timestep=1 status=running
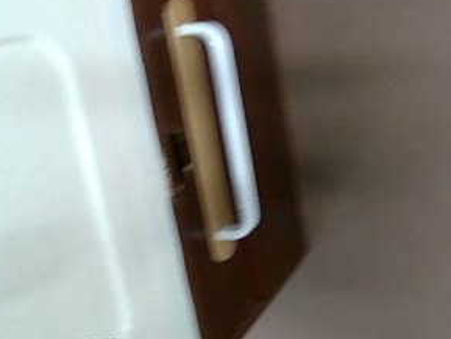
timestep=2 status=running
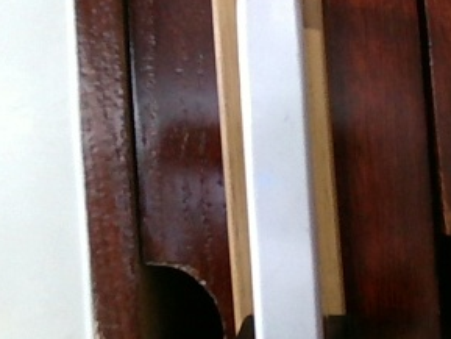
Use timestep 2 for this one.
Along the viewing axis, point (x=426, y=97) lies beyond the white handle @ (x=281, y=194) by 1.0 inches.
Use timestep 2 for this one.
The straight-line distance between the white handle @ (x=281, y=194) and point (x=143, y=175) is 1.9 inches.
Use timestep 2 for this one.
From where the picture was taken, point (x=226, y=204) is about 6.4 inches away.
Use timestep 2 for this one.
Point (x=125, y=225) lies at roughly 6.6 inches from the camera.
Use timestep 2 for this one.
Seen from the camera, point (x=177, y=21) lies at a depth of 6.4 inches.
